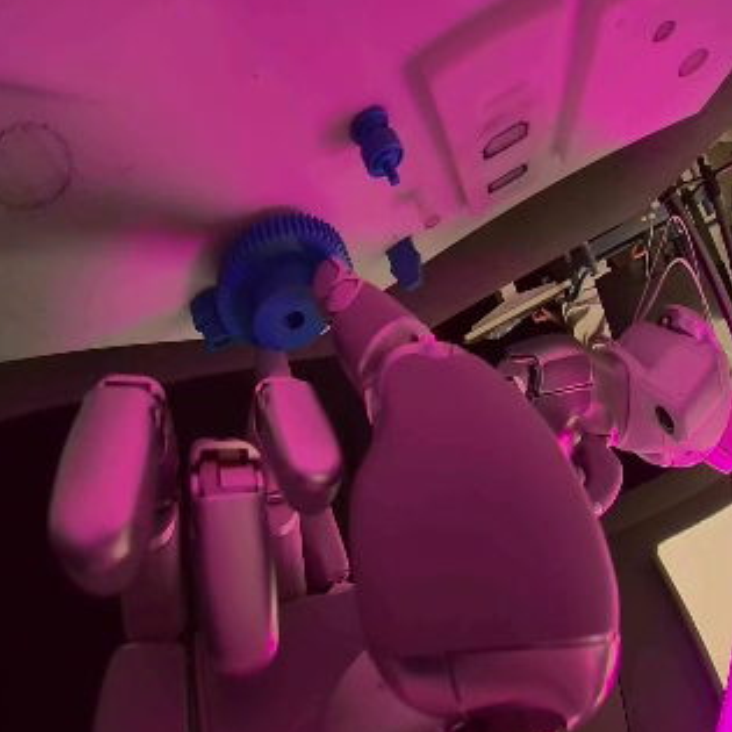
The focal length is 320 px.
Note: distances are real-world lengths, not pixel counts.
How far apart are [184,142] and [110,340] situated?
0.098 metres

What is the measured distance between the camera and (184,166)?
0.250 ft

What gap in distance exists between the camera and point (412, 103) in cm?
9.7

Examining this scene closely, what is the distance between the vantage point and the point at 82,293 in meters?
0.087

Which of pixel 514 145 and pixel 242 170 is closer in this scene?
pixel 242 170

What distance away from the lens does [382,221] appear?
0.167m

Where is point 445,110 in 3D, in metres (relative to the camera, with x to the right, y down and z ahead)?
(0.028, -0.073, 0.096)

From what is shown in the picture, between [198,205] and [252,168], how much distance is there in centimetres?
2.1

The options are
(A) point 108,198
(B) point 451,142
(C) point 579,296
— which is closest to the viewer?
(A) point 108,198

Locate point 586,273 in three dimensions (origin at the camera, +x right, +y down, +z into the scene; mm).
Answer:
(879, -317, 1060)

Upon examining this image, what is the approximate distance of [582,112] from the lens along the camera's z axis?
117mm

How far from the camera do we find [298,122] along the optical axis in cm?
8.5

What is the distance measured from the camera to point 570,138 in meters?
0.138

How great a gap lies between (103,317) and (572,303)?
161.4 cm

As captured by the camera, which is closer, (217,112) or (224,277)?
(217,112)

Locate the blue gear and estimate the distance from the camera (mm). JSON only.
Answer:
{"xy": [280, 280], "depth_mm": 118}

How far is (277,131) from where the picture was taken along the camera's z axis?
84 mm

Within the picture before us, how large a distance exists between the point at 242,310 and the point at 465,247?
0.724 ft
